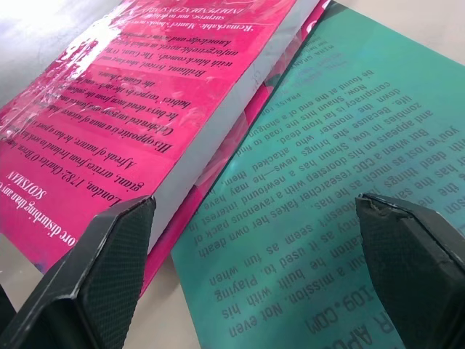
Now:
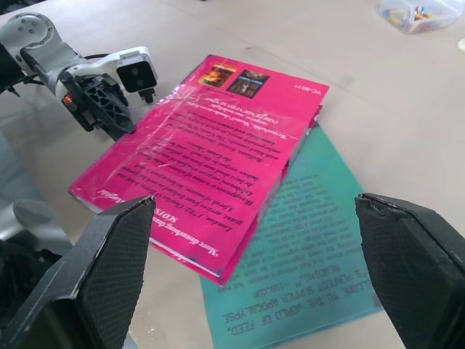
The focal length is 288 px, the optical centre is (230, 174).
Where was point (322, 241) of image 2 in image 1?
[419, 182]
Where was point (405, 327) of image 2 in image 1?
on the gripper
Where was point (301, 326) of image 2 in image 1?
out of view
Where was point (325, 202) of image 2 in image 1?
[398, 114]
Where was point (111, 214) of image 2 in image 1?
on the gripper
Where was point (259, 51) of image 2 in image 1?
out of view
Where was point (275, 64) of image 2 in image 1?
out of view
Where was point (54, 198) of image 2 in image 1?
out of view
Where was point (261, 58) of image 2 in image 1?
out of view
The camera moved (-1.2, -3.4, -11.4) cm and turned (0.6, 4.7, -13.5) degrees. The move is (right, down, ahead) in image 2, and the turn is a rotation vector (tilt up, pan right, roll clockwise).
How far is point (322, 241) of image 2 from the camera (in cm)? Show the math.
Same point in image 1: (419, 182)
Lens distortion: small
With the camera's turn undone = (419, 182) rotated by (-0.6, -4.7, 13.5) degrees = (380, 224)
Disparity in x = 380 - 322 = 58 px
Pixels from centre = 380 - 230 = 150 px
Depth = (focal length * move right - pixels from centre * move ahead) / disparity = (288 * (-1.2) - 150 * (-11.4)) / 58 = (-345.6 - (-1710)) / 58 = 1364.4 / 58 = 23.5 cm
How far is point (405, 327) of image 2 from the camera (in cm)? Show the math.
Same point in image 1: it moves with the camera, so can't triangulate
Depth ~ 7.2 cm
